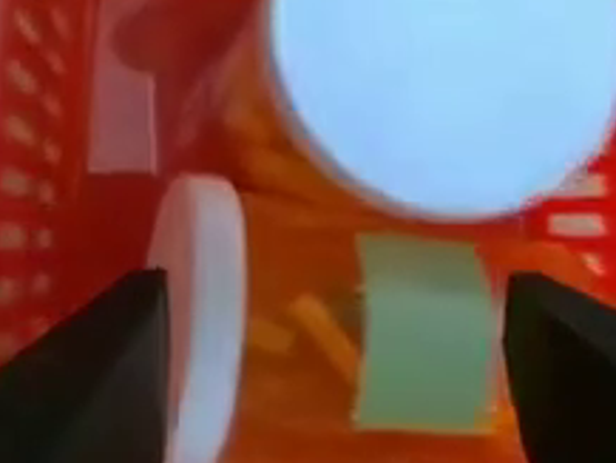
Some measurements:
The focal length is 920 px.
- Give me the range from the camera to the white cap seen at (452, 26).
A. 5.0 centimetres
B. 10.7 centimetres
- B.
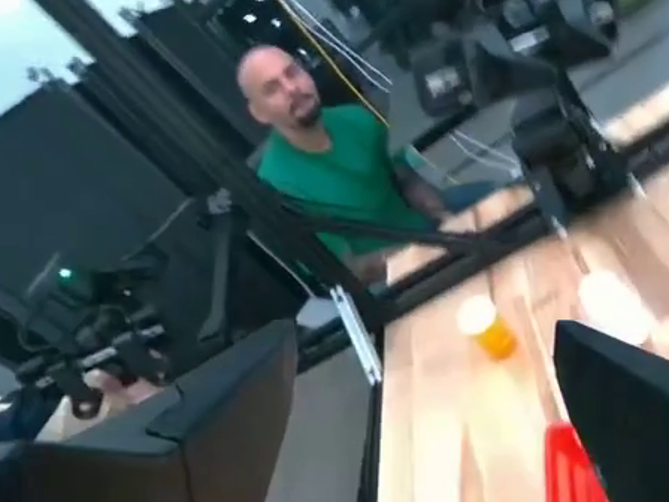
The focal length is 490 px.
- Give me the range from the camera to the table seen at (438, 389).
A. 58.9 centimetres
B. 28.3 centimetres
- A.
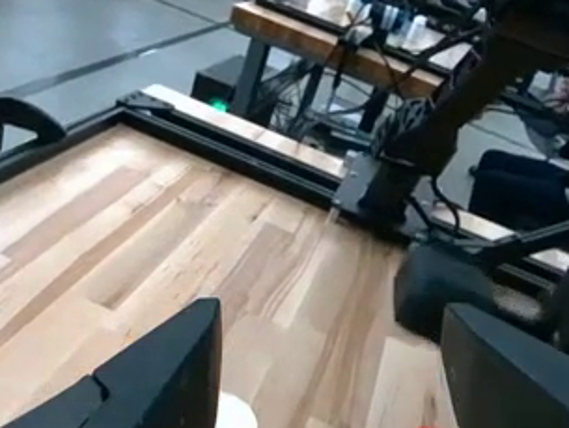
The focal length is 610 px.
- Give me the range from the camera to pixel (493, 47).
A. 100.6 centimetres
B. 50.9 centimetres
- B.
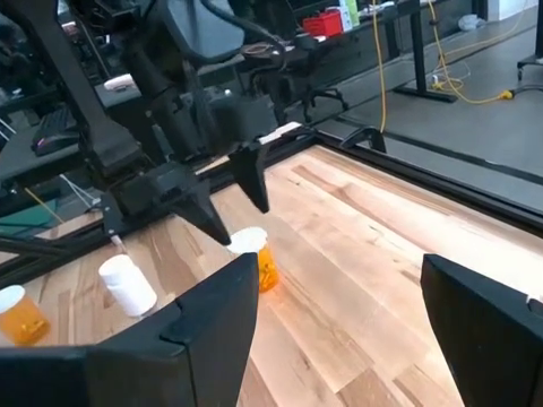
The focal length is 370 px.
- Give me the range from the camera to pixel (166, 52).
A. 20.0 centimetres
B. 13.1 centimetres
C. 47.0 centimetres
D. 30.7 centimetres
- D.
